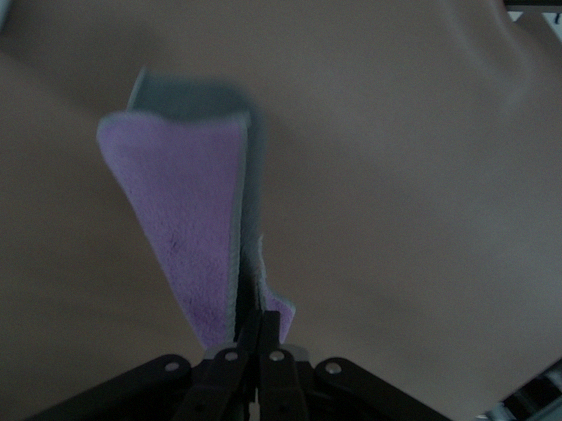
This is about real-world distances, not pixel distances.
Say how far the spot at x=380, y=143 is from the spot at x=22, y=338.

around 676 millimeters

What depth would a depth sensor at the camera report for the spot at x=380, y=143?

around 550 millimeters

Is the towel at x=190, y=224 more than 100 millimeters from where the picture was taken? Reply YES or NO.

YES

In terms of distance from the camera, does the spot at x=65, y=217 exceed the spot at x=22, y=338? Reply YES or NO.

NO

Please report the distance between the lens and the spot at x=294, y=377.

around 103 millimeters

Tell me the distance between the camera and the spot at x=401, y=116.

around 535 millimeters

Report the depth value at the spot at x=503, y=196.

around 680 millimeters

